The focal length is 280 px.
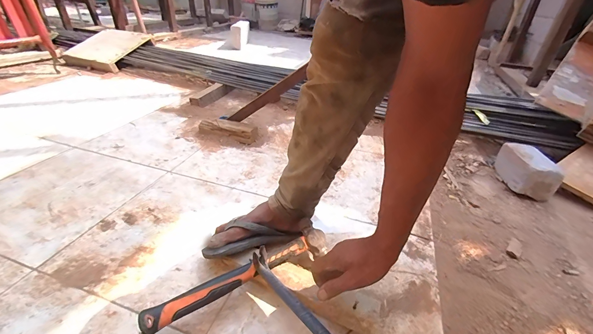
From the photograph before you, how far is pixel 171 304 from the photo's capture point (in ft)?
1.502

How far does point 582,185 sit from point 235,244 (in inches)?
41.94

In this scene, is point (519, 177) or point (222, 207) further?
point (519, 177)

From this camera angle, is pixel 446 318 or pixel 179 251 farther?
pixel 179 251

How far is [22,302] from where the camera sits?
1.641 feet

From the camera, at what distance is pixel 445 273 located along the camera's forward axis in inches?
24.69

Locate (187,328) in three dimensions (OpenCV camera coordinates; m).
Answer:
(-0.191, 0.284, 0.491)

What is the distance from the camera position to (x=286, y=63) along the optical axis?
8.276 ft

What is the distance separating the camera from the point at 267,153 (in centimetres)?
103.8

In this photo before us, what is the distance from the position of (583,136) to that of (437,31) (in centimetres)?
108.3

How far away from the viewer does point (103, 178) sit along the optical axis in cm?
83.4

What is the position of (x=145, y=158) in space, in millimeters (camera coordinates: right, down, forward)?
(-502, -27, 933)

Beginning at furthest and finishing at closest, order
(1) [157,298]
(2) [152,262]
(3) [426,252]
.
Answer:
(3) [426,252], (2) [152,262], (1) [157,298]

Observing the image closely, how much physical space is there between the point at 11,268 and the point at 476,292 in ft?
3.119

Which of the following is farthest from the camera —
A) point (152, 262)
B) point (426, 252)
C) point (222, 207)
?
point (222, 207)

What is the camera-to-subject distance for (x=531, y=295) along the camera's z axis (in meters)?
0.590

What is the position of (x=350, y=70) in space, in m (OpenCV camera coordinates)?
(0.074, -0.131, 0.379)

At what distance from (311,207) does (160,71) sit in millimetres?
1535

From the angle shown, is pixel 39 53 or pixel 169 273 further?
pixel 39 53

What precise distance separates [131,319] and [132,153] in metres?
0.623

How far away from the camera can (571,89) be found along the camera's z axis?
983 millimetres

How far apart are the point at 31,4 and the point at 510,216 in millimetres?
2391

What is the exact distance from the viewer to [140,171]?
2.901 feet
